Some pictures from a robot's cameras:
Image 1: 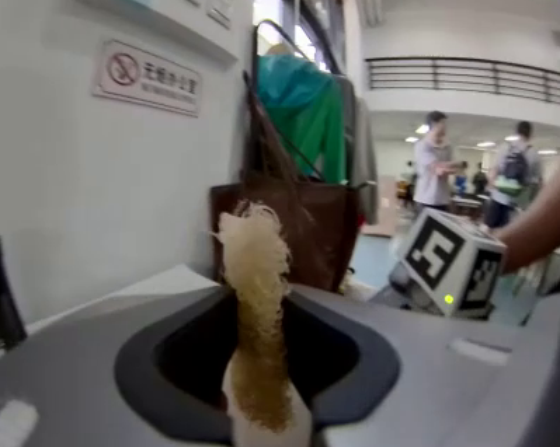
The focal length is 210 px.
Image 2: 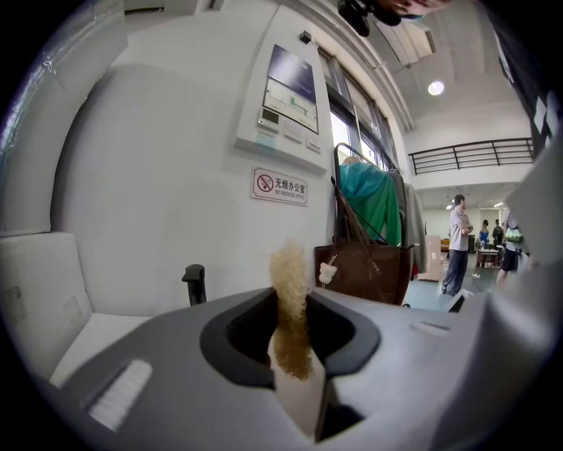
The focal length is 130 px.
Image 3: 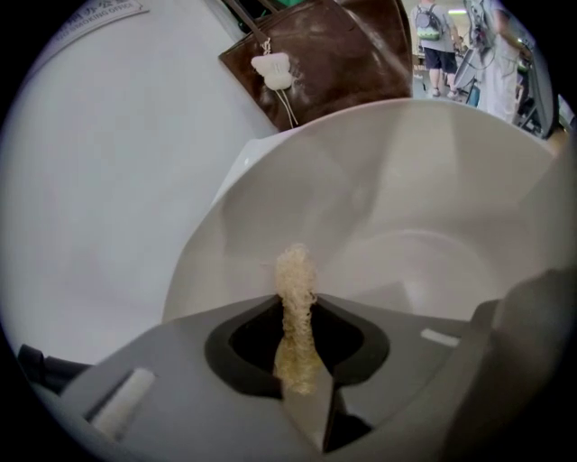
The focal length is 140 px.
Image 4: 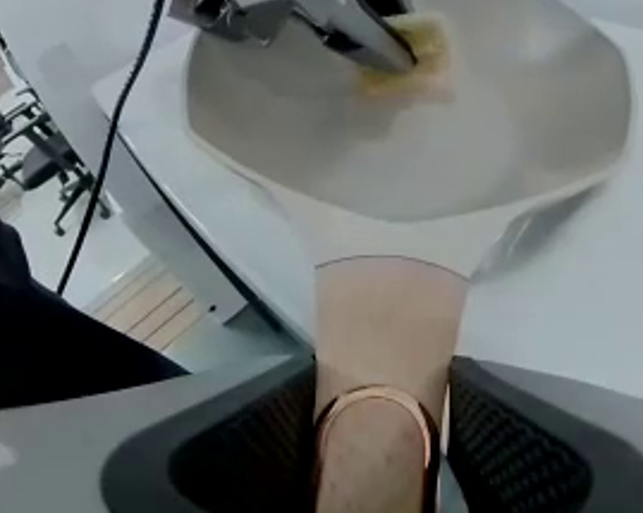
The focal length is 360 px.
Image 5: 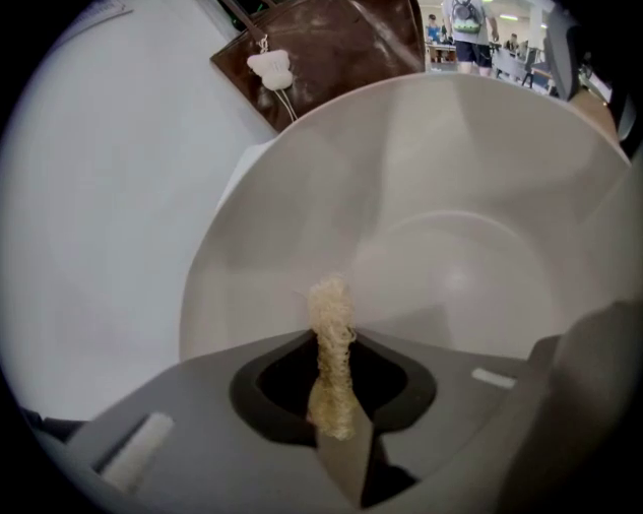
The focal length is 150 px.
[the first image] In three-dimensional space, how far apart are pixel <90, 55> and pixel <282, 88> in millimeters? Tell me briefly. 541 millimetres or so.
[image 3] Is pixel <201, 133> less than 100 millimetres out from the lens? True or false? False
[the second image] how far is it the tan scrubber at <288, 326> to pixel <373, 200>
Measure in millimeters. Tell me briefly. Estimated: 728 millimetres.
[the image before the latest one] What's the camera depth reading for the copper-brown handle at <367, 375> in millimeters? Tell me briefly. Maybe 104 millimetres.
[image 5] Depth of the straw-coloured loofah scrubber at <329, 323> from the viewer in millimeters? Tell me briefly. Somewhere near 86 millimetres.
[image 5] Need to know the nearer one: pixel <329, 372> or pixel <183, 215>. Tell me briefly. Pixel <329, 372> is nearer.
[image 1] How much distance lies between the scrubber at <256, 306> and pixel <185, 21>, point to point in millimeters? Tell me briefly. 520 millimetres
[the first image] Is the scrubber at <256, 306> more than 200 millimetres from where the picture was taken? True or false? False
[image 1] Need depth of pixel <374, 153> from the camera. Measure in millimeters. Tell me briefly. That's 962 millimetres.
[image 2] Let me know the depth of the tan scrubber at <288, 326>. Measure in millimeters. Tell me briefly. Estimated at 83 millimetres.
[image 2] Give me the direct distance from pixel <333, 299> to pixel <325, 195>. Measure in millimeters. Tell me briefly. Close to 599 millimetres.
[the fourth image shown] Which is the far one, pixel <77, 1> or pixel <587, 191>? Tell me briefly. I think pixel <77, 1>.
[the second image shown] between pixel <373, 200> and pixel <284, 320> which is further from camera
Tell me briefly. Pixel <373, 200> sits farther back.
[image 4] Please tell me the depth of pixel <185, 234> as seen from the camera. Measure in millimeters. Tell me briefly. 807 millimetres from the camera.
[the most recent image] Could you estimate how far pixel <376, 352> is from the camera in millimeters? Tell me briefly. Looks like 65 millimetres.
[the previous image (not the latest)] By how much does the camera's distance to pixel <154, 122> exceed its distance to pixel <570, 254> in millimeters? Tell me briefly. 182 millimetres, approximately.
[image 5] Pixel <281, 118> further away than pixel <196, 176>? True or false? True
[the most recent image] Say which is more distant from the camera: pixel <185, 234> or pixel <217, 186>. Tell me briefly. Pixel <217, 186>, by depth.
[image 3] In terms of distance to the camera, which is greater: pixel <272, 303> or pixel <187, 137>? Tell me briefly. That would be pixel <187, 137>.
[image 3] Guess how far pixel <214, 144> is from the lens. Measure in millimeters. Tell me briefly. Depth: 186 millimetres.
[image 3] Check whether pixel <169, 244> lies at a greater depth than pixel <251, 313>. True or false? True
